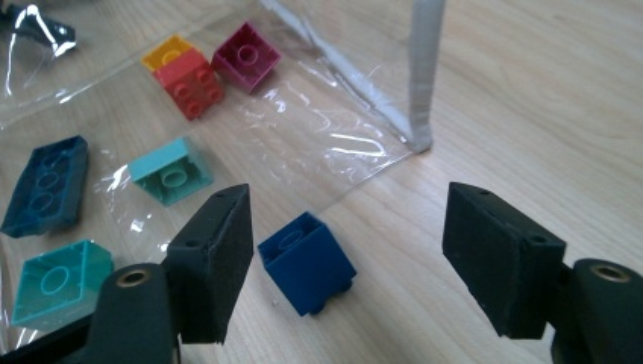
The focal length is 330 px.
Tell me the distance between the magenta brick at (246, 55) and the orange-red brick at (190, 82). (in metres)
Around 0.041 m.
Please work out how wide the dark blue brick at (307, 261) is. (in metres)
Around 0.031 m.
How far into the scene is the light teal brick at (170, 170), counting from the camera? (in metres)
Around 0.177 m.
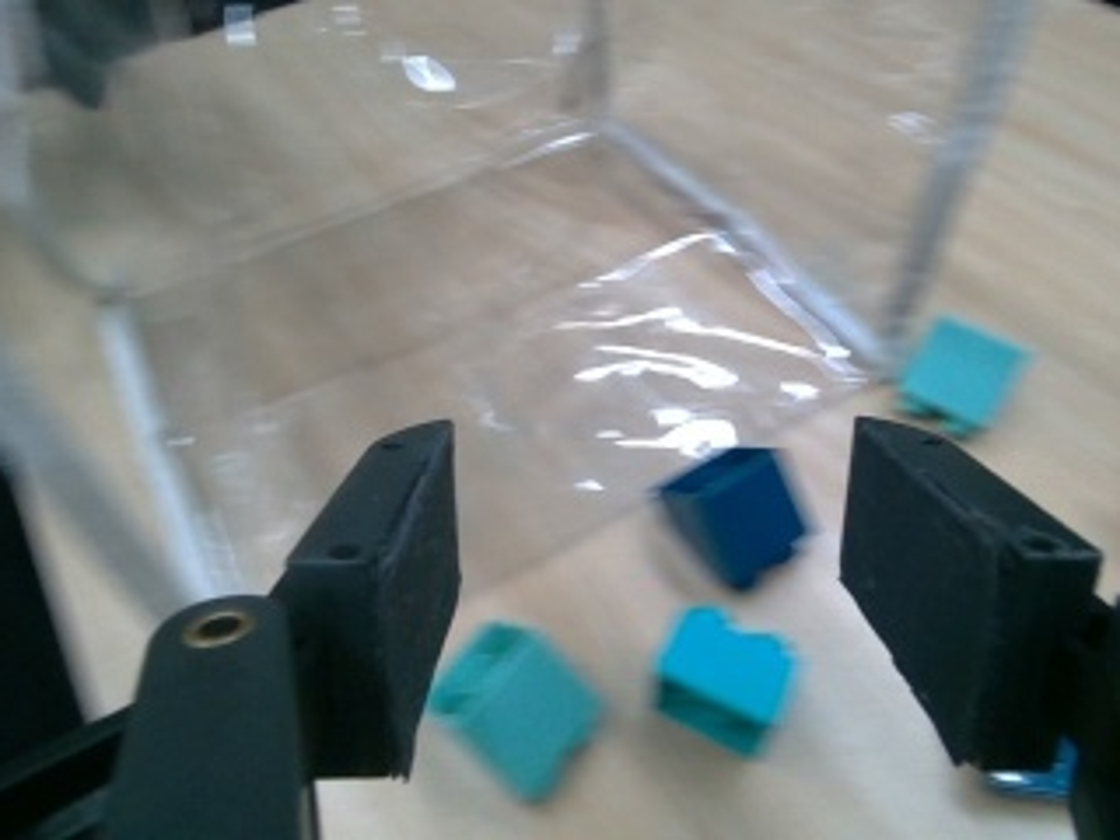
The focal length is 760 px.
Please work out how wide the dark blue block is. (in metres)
Around 0.034 m.
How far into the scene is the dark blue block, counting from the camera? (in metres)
Around 0.218 m.
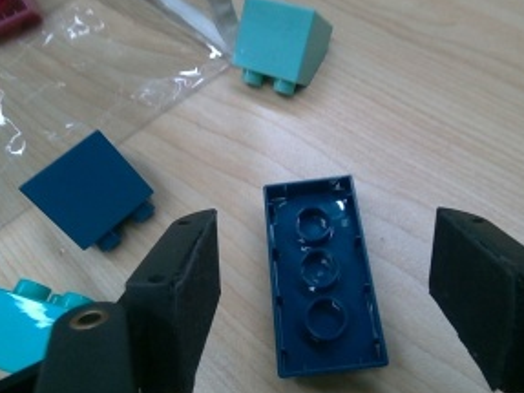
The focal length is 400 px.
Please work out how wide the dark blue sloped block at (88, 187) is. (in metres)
Around 0.031 m.
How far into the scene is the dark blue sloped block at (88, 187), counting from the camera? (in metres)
Around 0.135 m.
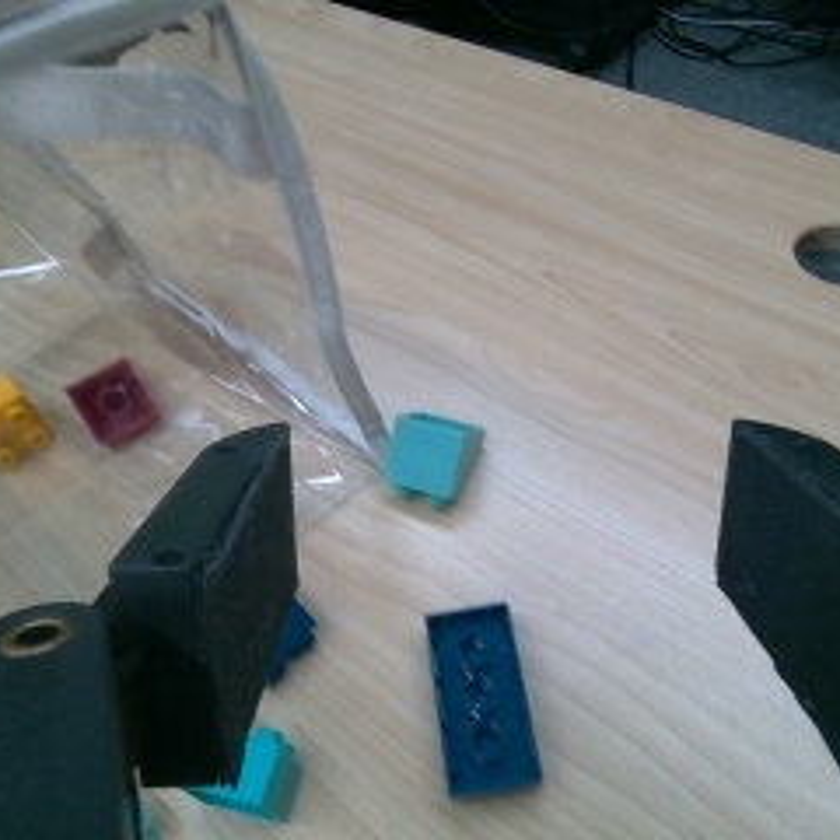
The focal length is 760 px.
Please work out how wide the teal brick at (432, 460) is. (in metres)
Around 0.035 m.
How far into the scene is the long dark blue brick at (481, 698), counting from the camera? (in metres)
Around 0.268 m.
